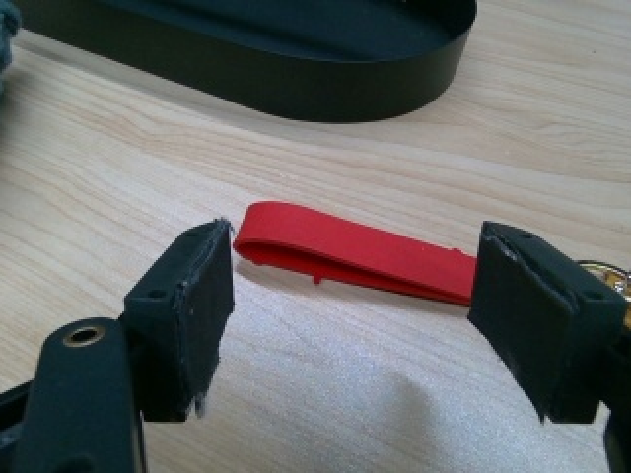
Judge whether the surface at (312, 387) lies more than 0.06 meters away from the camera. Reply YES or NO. YES
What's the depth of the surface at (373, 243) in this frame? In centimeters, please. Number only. 13.6
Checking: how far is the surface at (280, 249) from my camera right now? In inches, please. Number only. 5.6
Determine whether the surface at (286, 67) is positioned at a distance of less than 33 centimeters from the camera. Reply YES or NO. YES
